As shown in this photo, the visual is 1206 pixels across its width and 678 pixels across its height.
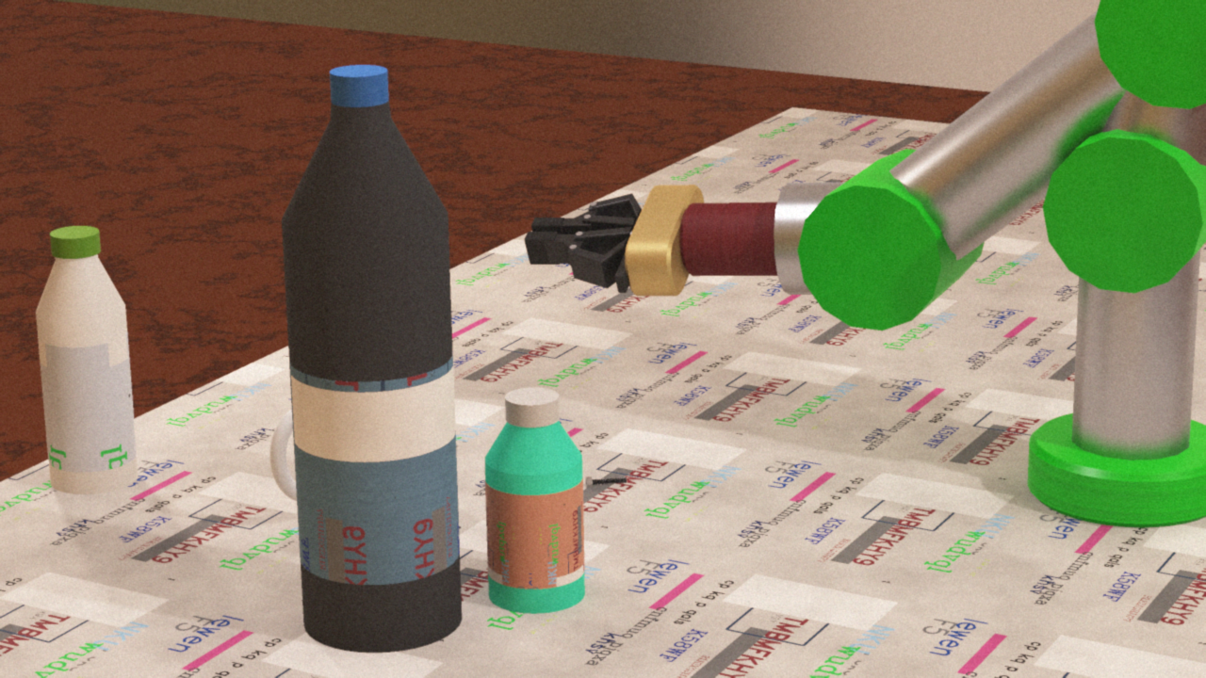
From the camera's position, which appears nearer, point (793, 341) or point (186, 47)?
point (793, 341)

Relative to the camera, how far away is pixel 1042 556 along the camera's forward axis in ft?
4.993

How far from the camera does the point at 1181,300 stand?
5.076 feet

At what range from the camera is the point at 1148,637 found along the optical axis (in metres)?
1.411

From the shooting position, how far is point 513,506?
1436 mm

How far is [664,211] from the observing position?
170.2cm

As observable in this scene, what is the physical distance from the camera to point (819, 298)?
164.2 cm

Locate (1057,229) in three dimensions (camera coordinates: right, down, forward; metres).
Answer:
(0.268, -0.065, 1.532)

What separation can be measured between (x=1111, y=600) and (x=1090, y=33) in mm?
332

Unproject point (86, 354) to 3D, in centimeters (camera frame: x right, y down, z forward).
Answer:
(-32.0, 1.0, 161.2)

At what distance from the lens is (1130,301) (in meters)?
1.543

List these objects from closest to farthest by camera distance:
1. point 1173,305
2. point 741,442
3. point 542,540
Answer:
point 542,540 < point 1173,305 < point 741,442

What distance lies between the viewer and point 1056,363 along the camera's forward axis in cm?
185.9

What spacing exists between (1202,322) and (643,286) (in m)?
0.497

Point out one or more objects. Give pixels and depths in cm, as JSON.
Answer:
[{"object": "bolt", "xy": [601, 481], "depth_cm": 163.8}]

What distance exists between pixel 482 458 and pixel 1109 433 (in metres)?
0.403

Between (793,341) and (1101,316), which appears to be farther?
(793,341)

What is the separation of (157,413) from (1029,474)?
1.954 ft
